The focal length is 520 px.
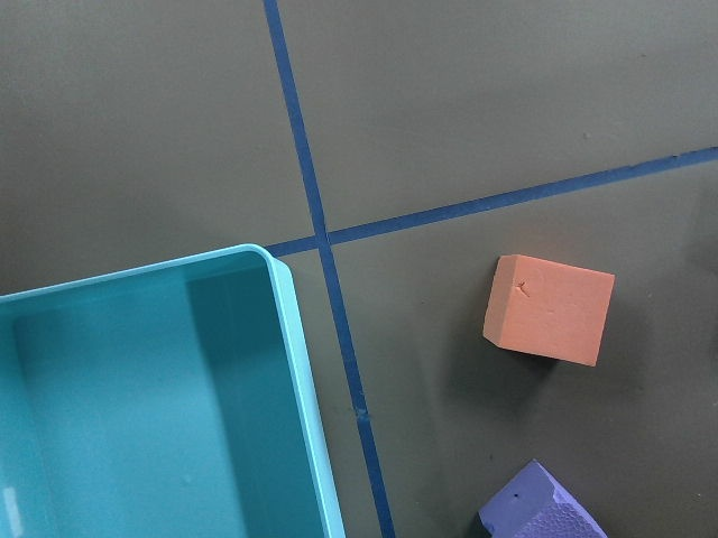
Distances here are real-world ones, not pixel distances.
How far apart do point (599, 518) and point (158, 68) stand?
475 mm

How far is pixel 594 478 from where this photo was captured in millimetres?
391

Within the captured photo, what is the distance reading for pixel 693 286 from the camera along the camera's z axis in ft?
1.263

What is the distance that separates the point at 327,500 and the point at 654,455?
25.1cm

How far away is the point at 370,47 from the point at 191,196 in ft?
0.574

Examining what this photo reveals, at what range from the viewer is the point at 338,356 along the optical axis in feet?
1.297

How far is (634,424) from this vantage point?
0.389 meters

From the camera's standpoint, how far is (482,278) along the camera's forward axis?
0.390 metres

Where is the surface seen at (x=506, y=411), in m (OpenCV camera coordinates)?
(0.110, 0.105, 0.392)

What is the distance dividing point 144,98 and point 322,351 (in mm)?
235

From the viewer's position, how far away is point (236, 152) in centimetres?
39.4

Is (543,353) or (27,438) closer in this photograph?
(543,353)

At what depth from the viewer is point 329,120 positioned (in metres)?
0.391

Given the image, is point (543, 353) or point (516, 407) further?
point (516, 407)

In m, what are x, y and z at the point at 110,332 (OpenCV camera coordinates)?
(-0.190, 0.046, 0.398)

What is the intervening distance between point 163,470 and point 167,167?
23.1 cm

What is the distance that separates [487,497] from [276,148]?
1.009 ft

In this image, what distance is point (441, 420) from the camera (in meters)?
0.394

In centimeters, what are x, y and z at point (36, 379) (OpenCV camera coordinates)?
(-24.9, 8.3, 40.0)

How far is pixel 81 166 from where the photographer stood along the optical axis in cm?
39.8
